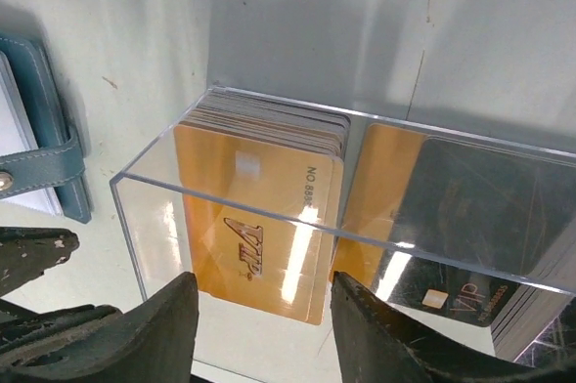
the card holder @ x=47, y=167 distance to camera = 188 mm
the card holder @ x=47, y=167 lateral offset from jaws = 98 mm left
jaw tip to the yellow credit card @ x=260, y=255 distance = 17 mm
